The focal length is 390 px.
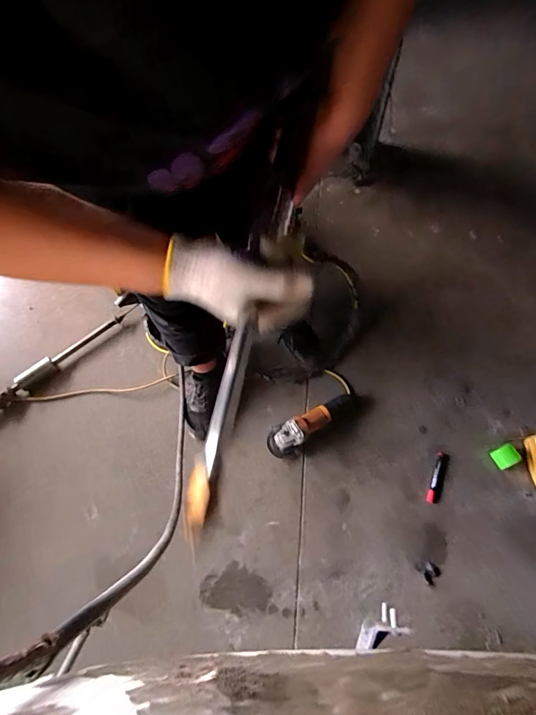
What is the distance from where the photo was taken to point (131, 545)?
1077 mm

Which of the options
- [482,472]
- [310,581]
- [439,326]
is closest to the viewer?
[310,581]

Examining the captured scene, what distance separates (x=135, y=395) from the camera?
1280 millimetres

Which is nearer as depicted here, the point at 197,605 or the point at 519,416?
the point at 197,605

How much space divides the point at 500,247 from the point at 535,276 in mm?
164

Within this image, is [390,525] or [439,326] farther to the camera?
[439,326]

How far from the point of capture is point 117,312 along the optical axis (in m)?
1.38

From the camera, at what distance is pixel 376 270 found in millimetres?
1565

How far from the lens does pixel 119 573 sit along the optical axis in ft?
3.42

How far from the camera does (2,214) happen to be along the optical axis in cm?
34.2

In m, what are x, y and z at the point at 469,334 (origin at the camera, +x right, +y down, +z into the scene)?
(0.710, -0.082, 1.392)

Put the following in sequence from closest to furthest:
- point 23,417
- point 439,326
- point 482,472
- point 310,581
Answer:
point 310,581 → point 482,472 → point 23,417 → point 439,326

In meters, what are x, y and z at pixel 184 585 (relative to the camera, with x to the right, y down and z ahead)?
(-0.229, 0.629, 1.072)

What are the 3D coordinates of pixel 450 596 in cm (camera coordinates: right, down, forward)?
(46.7, 61.1, 100.4)

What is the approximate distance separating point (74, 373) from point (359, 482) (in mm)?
989

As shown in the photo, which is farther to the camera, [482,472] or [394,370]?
[394,370]

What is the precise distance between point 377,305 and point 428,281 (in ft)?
0.74

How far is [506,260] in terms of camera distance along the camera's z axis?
1.46m

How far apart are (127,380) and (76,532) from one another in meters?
0.47

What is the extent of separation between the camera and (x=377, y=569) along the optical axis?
1043 millimetres

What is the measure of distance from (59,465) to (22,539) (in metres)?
0.22

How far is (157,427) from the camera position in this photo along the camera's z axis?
1227 millimetres

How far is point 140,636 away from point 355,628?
533 mm
